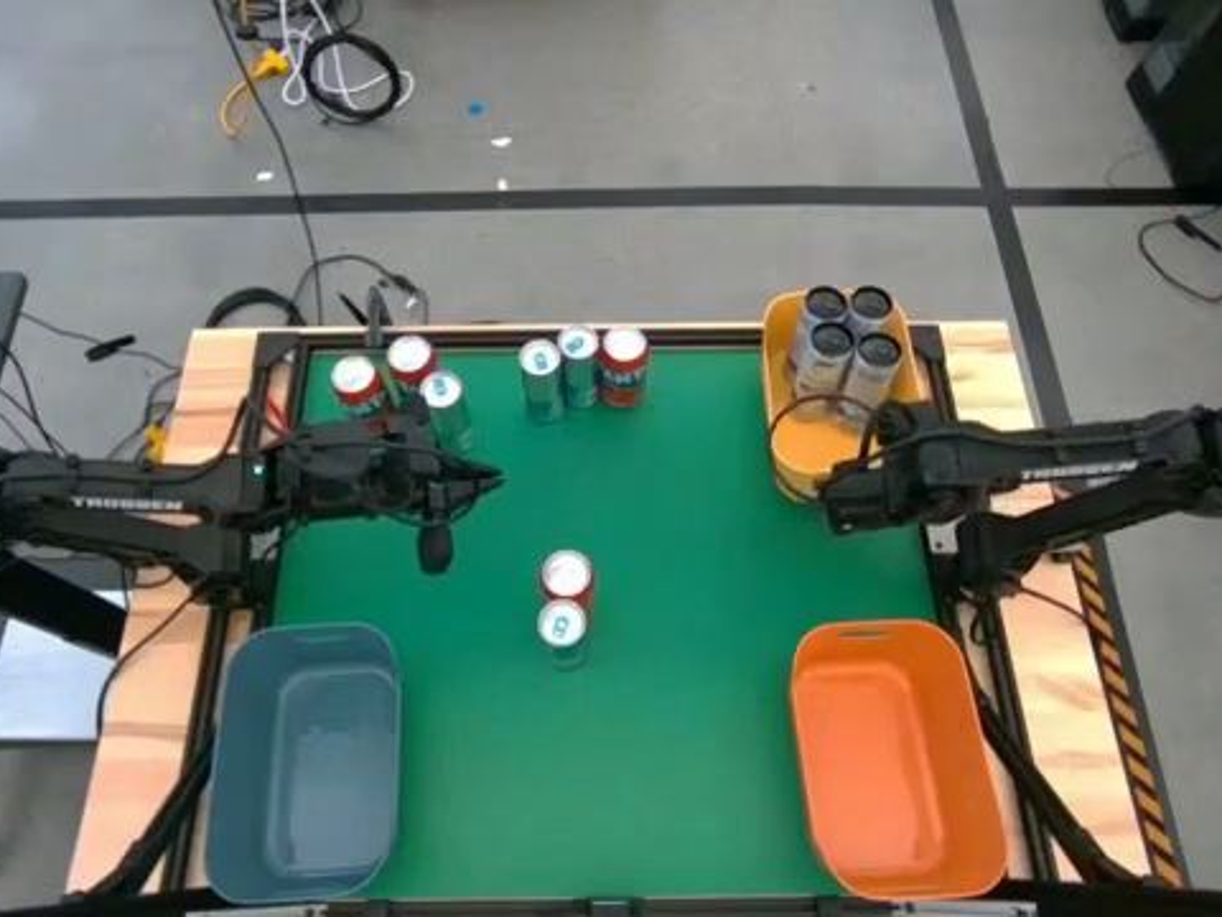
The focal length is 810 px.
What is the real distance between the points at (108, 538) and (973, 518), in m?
0.93
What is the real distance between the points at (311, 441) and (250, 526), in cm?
11.6
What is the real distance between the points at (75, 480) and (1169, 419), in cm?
94.0
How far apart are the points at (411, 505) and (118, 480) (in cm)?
26.4
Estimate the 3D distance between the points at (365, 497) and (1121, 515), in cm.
73.7
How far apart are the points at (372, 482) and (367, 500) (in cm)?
1.8
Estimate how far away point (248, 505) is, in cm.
76.2
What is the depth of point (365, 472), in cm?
81.2
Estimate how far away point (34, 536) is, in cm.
77.0
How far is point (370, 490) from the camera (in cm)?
80.5
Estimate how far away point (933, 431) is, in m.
0.72
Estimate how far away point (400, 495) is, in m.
0.81
